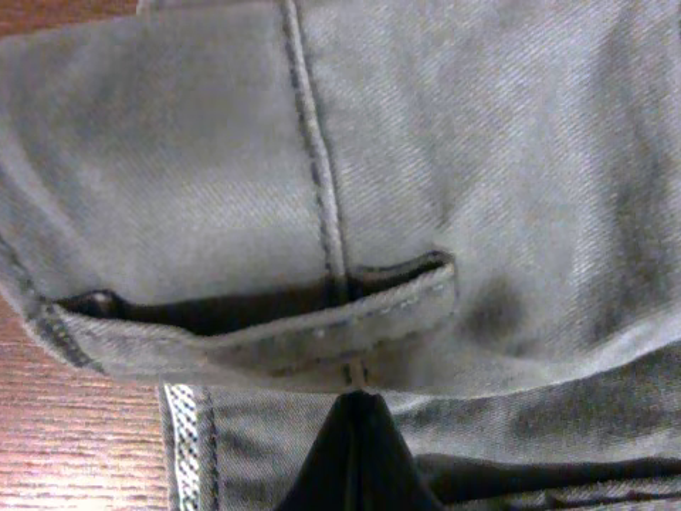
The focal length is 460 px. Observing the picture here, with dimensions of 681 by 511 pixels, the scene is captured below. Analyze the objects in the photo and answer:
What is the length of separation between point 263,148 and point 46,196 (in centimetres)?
4.7

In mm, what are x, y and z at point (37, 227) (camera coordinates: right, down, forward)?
(-65, -6, 103)

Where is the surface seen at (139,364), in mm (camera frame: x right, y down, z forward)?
(-44, 24, 104)

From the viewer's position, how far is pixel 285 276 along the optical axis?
10.5cm

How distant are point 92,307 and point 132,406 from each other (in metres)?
0.026

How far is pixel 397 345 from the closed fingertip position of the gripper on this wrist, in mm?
19

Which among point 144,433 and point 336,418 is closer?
point 336,418

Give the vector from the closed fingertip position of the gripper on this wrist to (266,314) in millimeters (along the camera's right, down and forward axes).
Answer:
(-21, -20, 12)

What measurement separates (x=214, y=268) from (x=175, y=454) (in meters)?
0.045

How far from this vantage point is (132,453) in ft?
0.370

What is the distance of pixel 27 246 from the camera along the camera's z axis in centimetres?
10.4

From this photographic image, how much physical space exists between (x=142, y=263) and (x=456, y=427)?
0.269 ft

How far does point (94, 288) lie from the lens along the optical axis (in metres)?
0.106

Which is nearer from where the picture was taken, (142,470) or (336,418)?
(336,418)

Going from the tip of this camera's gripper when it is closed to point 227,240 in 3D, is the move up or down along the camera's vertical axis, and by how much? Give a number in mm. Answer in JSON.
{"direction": "up", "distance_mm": 37}

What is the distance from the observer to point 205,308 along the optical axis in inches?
4.22

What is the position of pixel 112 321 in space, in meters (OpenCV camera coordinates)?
(-0.050, 0.015, 0.104)

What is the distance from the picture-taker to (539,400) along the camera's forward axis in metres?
0.110

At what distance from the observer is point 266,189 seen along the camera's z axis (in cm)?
10.0

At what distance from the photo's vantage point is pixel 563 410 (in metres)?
0.109

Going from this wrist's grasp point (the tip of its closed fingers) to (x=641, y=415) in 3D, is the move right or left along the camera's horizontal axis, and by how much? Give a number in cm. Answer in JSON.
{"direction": "right", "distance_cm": 6.9}

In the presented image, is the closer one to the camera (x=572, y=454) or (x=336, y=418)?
(x=336, y=418)

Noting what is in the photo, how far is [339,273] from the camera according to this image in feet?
0.343

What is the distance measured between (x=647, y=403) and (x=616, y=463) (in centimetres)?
1.7
